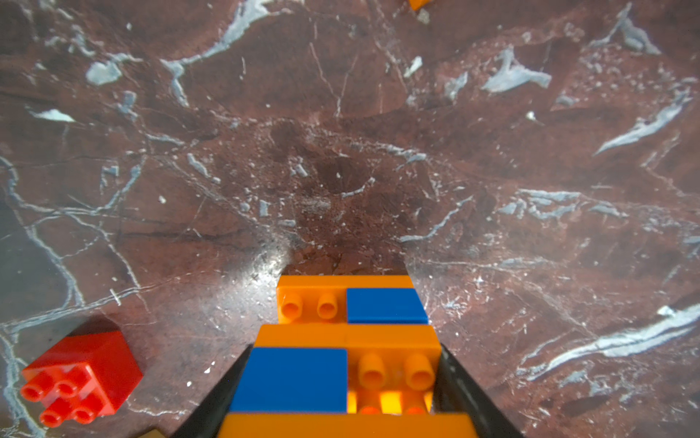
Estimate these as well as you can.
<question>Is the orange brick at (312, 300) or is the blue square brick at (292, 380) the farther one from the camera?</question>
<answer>The orange brick is farther.</answer>
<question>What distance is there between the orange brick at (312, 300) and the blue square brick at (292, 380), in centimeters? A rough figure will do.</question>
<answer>Somewhere around 4 cm.</answer>
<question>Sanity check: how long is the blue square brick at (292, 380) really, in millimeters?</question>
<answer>around 32 mm</answer>
